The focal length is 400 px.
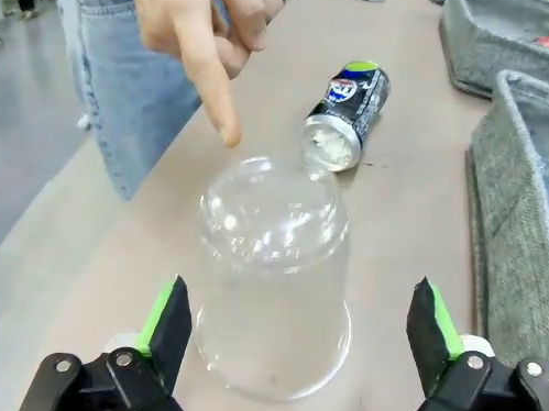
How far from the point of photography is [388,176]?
1.140 feet

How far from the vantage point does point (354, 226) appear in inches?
12.14

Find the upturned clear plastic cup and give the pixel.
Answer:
(272, 274)

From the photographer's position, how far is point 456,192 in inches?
12.97

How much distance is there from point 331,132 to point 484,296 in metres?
0.174

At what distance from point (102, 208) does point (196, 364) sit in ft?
4.690

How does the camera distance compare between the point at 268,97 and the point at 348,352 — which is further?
the point at 268,97

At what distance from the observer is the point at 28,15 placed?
304.0 centimetres

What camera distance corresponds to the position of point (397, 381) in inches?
8.75

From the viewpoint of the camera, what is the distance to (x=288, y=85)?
1.472 feet

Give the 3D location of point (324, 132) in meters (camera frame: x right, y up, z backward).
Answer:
(0.041, 0.060, -0.325)

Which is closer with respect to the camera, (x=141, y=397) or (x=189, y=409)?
(x=141, y=397)

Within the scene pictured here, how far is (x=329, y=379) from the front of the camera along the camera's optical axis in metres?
0.225

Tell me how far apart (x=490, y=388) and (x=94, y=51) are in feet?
1.771

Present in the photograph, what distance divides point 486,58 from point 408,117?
122 millimetres

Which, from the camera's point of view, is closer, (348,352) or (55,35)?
(348,352)

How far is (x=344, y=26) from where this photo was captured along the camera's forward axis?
589mm

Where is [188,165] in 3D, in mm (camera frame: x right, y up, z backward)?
(-77, 36, -351)
